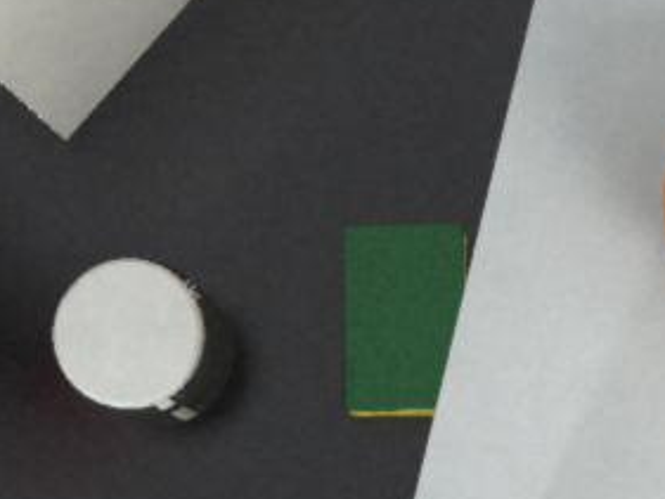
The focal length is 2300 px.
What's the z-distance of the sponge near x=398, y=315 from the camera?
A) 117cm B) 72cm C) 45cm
A

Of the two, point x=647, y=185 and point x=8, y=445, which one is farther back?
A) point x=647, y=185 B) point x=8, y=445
B

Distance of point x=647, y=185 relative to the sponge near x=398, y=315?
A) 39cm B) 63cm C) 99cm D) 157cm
A

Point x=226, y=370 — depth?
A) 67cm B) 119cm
B

